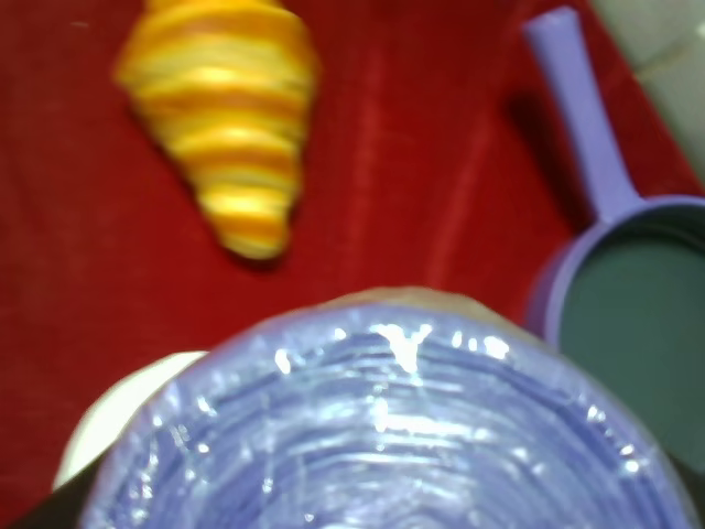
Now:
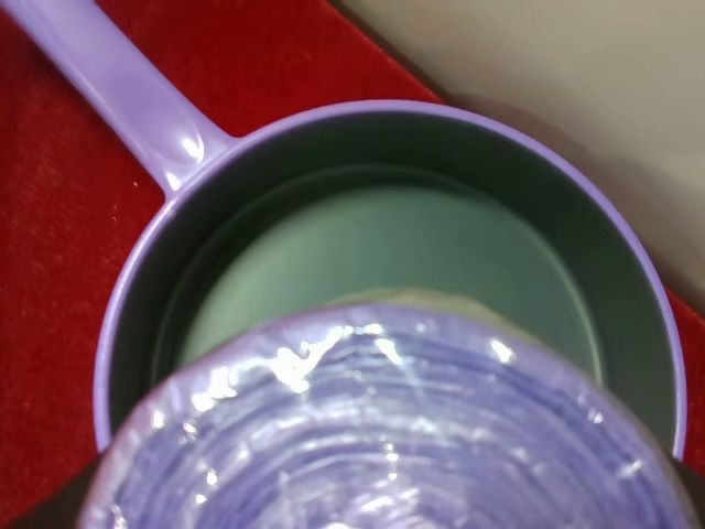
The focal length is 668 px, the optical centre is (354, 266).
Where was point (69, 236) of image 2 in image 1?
[509, 219]
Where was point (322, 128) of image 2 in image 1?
[679, 208]
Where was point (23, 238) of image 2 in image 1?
[485, 212]
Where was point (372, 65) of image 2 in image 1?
[685, 172]
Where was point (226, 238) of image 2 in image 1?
[599, 249]
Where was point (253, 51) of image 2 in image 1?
[624, 142]
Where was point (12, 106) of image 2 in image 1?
[493, 134]
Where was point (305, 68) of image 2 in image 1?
[649, 162]
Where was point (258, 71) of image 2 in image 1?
[624, 155]
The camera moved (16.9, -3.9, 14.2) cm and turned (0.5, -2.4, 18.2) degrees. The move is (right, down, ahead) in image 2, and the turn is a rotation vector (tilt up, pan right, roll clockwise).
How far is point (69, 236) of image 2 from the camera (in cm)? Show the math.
Match in image 1: (509, 219)
Lens distortion: small
Corrected for the turn = (509, 219) rotated by (-0.5, 2.4, -18.2) degrees = (516, 173)
Disparity in x = 516 - 69 = 447 px
Pixels from centre = 516 - 354 = 162 px
Depth = (focal length * move right - pixels from centre * move ahead) / disparity = (668 * 16.9 - 162 * 14.2) / 447 = (11289.2 - 2300.4) / 447 = 8988.8 / 447 = 20.1 cm
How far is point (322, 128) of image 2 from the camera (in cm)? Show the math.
Match in image 1: (679, 208)
Lens distortion: small
Corrected for the turn = (679, 208) rotated by (-0.5, 2.4, -18.2) degrees = (679, 108)
Disparity in x = 679 - 322 = 357 px
Pixels from centre = 679 - 354 = 325 px
Depth = (focal length * move right - pixels from centre * move ahead) / disparity = (668 * 16.9 - 325 * 14.2) / 357 = (11289.2 - 4615) / 357 = 6674.2 / 357 = 18.7 cm
